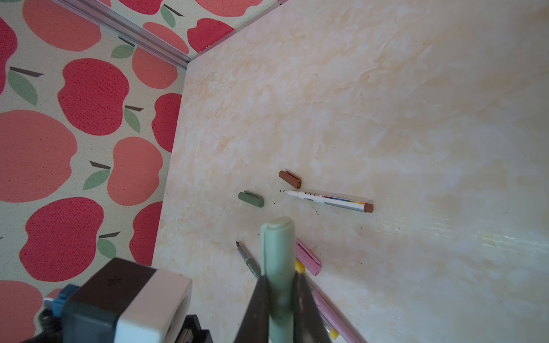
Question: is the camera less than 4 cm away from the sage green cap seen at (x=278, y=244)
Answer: no

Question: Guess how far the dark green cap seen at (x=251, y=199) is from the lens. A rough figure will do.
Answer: 36 cm

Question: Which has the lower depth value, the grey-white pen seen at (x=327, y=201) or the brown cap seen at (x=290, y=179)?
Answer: the grey-white pen

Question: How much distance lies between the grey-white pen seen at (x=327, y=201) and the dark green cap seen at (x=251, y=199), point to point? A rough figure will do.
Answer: 14 cm

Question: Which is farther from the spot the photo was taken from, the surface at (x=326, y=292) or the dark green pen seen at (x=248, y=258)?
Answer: the dark green pen seen at (x=248, y=258)

